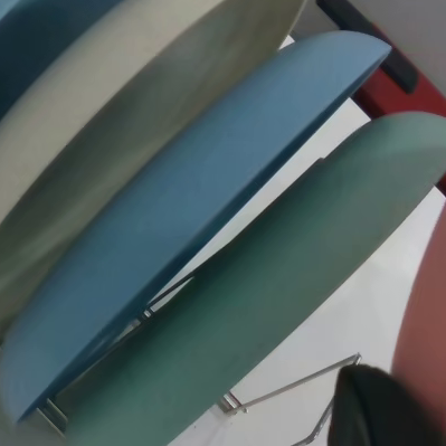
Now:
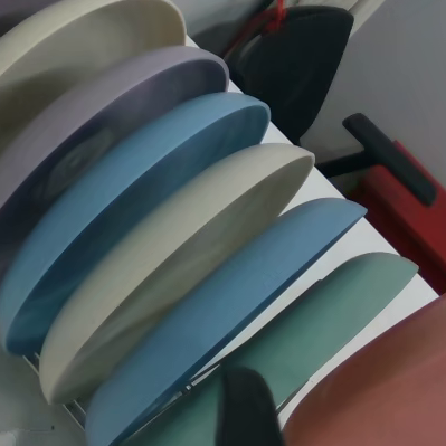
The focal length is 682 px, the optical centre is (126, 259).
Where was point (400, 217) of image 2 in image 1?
[379, 107]
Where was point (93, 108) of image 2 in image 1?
out of view
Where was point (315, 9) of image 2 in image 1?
out of view
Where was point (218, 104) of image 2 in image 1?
out of view
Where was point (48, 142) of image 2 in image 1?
out of view
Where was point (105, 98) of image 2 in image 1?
out of view
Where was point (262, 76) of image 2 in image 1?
out of view
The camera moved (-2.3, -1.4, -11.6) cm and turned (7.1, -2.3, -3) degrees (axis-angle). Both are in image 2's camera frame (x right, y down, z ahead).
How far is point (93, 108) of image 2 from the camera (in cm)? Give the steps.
Match in image 1: out of view, so can't triangulate
Depth ≈ 33.0 cm
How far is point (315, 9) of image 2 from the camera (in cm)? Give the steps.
Match in image 1: out of view, so can't triangulate
Depth ≈ 123.2 cm
